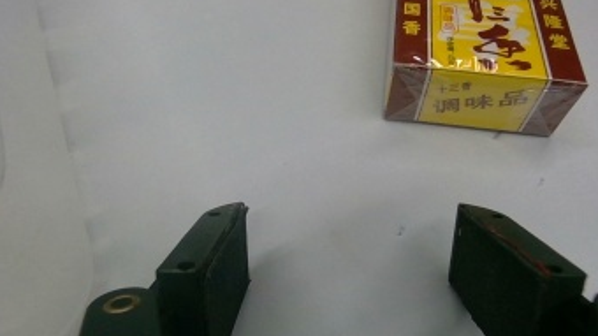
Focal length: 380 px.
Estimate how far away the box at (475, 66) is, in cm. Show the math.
Real size ≈ 5.9 cm
Edges: (391, 66), (581, 66)
Size in pixels = 581 - 391 = 190 px
Distance = focal length · real size / size in pixels = 380 · 5.9 / 190 = 11.8 cm
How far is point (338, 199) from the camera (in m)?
0.121
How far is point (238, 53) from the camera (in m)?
0.157
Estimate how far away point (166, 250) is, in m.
0.112
